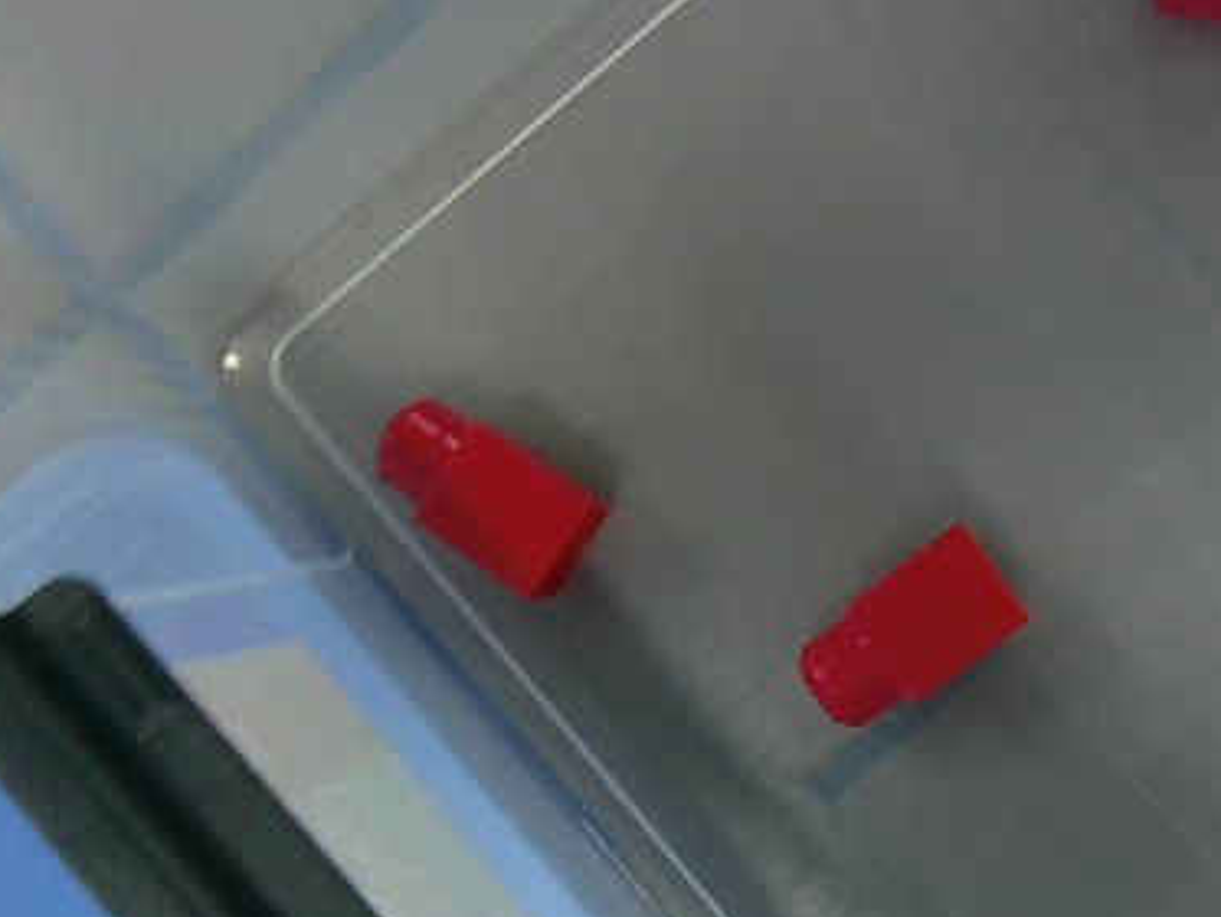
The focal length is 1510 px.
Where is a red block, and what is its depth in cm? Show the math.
Location: (495, 502)
Endpoints: (385, 429), (579, 558)
Apparent size = √((579 − 385)² + (558 − 429)²) = 233 px
Physical size ≈ 6.0 cm
Depth = focal length × physical size ÷ apparent size = 1510 × 6.0 ÷ 233 = 38.9 cm
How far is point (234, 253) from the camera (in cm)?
42.0
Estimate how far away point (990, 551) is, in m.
0.42
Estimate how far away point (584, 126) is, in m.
0.41
